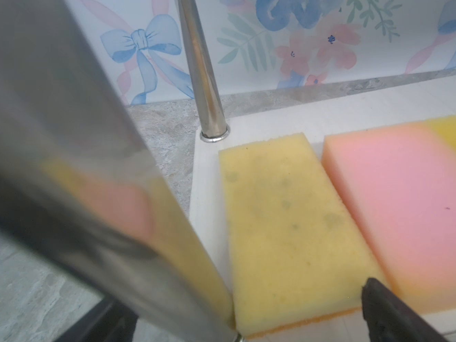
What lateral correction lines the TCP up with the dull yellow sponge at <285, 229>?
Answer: Right 2 centimeters.
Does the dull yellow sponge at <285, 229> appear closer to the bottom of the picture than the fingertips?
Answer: No.
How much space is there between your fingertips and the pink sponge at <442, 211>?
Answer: 10 centimeters.
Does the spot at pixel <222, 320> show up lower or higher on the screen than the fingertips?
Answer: Lower.
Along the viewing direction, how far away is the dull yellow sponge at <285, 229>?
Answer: 12 centimeters.
